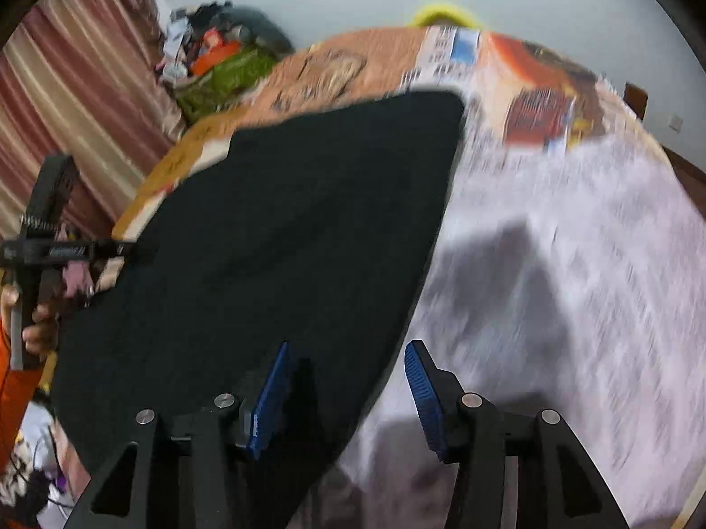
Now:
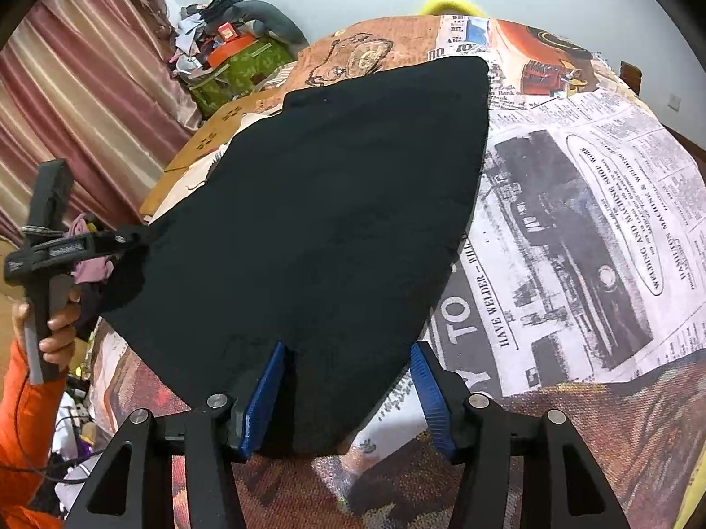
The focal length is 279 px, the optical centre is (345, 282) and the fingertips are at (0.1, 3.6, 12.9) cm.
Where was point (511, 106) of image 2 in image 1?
[485, 169]
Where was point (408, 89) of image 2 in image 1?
[361, 138]
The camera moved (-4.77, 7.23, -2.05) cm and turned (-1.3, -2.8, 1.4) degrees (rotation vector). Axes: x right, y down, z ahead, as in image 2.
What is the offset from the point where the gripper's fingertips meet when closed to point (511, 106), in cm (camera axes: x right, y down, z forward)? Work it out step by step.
Same point in image 1: (485, 169)
Lens distortion: too large to triangulate
Depth ≈ 19.0 cm
Right of the camera ≈ 15.8 cm
Down from the camera ≈ -16.9 cm
From the fingertips = (right, down, depth) - fingertips = (15.8, -16.9, 19.0) - (0.1, 3.6, 12.9) = (15.7, -20.5, 6.1) cm
Between the fingers? no
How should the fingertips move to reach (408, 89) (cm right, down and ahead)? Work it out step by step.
Same point in image 1: (361, 138)
Lens distortion: too large to triangulate
Depth ≈ 21.7 cm
Right of the camera ≈ 6.1 cm
Down from the camera ≈ -18.7 cm
From the fingertips = (right, down, depth) - fingertips = (6.1, -18.7, 21.7) - (0.1, 3.6, 12.9) = (6.0, -22.3, 8.8) cm
Between the fingers? no
